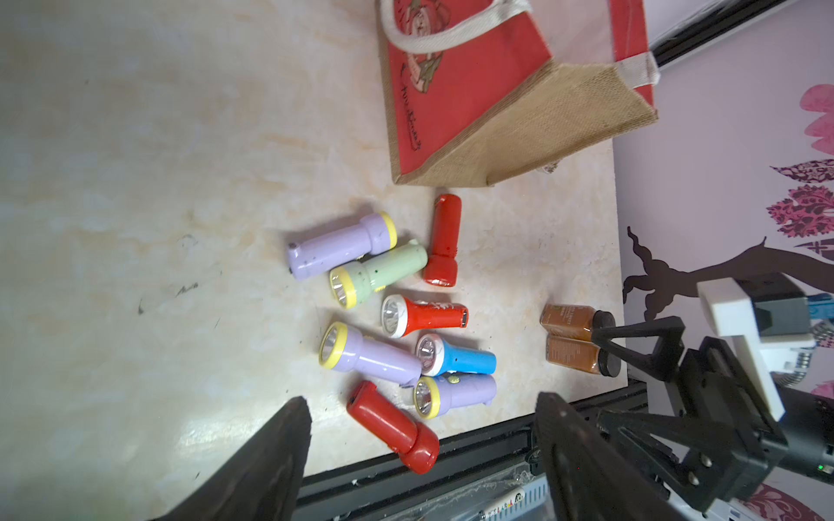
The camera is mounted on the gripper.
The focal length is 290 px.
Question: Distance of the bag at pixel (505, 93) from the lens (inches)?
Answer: 10 in.

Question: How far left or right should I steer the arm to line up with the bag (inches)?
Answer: Right 3 in.

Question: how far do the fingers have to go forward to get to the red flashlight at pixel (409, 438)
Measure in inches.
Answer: 6 in.

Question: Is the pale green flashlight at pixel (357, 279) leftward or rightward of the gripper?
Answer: Left.

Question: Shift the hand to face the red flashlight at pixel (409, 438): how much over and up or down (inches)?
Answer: Left 0 in, down 10 in.

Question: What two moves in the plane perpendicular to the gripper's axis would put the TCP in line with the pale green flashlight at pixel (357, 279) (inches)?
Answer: Left 3 in, down 3 in.

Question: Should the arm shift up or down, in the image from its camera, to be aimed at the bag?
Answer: Up.

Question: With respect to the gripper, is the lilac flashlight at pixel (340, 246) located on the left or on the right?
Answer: Left.

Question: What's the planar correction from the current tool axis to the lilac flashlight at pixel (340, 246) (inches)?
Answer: Left 3 in, down 2 in.

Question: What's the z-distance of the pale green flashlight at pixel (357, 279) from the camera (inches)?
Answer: 12 in.

